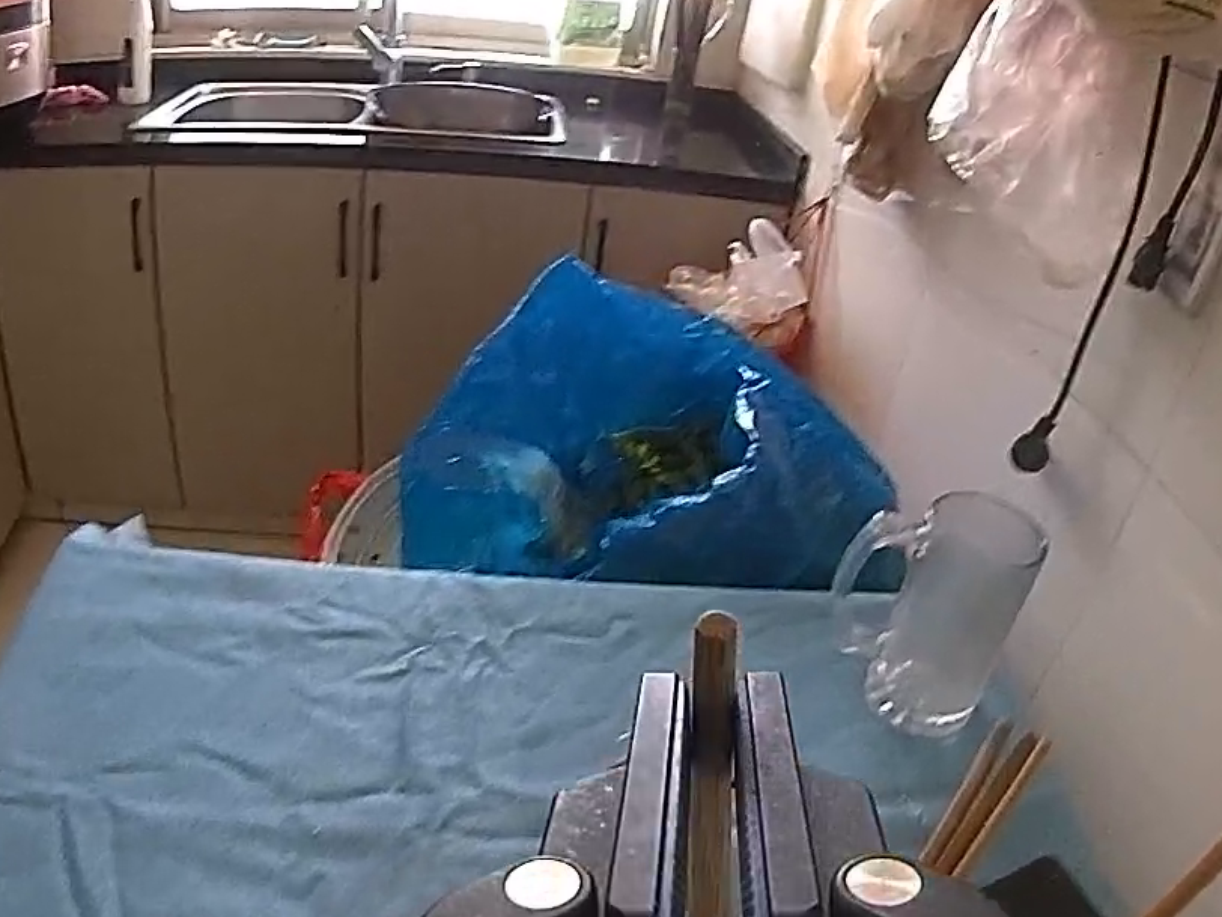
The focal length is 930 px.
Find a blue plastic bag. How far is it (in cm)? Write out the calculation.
Position in the image: (515, 476)
Opposite edges: (435, 409), (859, 438)
Size in the image = √((859 - 435)² + (438 - 409)²) = 425 px
Physical size ≈ 40.7 cm
Distance from the camera = focal length × physical size / size in the image = 930 × 40.7 / 425 = 89.1 cm
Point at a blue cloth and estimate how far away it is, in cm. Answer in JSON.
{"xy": [206, 747], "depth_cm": 46.7}
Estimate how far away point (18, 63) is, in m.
1.118
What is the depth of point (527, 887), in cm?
7.6
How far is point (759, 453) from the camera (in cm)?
76.2
